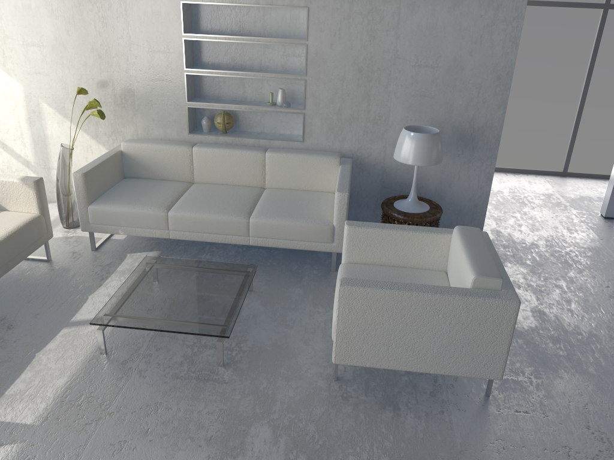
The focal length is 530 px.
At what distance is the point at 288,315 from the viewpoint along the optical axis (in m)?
3.20

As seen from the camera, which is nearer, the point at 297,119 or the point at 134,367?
the point at 134,367

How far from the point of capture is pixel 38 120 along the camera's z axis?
14.3 ft

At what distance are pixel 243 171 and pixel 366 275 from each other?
1.61m

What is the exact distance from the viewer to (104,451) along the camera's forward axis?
7.30 ft

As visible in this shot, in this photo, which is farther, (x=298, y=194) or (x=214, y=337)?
(x=298, y=194)

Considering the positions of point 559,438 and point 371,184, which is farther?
point 371,184

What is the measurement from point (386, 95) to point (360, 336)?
7.08 feet

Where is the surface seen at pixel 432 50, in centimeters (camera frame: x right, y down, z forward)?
(90, -129, 381)

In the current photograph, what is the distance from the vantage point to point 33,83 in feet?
13.9

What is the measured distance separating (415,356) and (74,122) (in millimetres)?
3367

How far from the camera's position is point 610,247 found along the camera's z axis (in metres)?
4.26

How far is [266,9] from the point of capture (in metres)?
4.02

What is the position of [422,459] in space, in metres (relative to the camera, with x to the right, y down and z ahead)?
(0.49, 0.97, 2.25)

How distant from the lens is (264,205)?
12.4 feet

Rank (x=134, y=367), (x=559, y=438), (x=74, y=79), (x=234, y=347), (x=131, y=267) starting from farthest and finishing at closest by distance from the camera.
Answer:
(x=74, y=79) > (x=131, y=267) > (x=234, y=347) > (x=134, y=367) > (x=559, y=438)

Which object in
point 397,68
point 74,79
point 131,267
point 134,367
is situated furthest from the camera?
point 74,79

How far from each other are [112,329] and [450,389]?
73.3 inches

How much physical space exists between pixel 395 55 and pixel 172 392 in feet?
9.01

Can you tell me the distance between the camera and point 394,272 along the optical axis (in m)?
2.93

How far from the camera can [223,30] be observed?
4.12 m

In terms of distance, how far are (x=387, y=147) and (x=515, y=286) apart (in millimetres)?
1405

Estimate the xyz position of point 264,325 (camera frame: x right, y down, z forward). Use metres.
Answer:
(-0.25, 0.56, 3.09)
